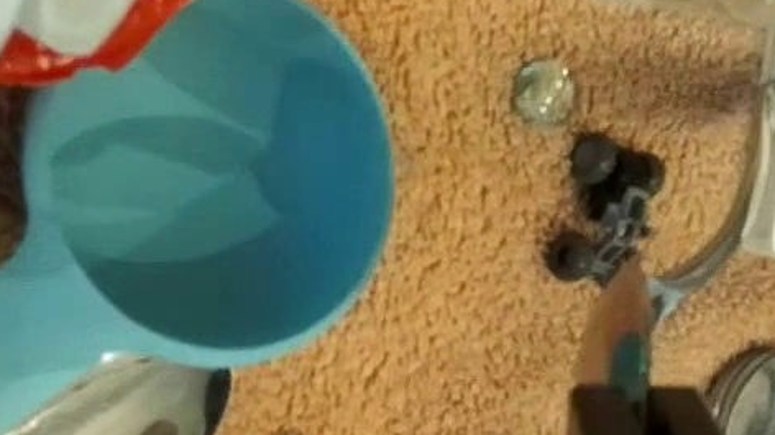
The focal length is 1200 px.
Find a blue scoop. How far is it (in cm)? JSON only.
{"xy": [209, 163], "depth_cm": 24.3}
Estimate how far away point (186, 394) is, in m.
0.229
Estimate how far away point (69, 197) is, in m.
0.223
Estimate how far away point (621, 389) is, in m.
0.169
